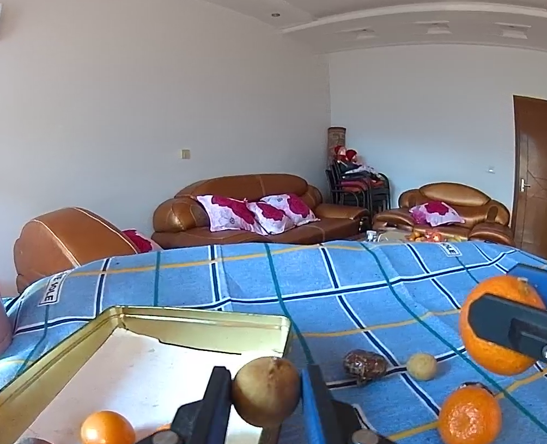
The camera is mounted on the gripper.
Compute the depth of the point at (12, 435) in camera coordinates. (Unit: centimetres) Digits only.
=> 15.3
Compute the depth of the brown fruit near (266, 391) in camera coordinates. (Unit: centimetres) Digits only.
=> 9.8
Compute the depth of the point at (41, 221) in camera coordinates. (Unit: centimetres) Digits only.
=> 120.1
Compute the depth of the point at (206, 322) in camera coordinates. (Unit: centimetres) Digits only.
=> 30.1
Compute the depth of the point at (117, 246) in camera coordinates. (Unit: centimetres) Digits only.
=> 119.3
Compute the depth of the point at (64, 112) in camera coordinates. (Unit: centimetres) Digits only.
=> 203.9
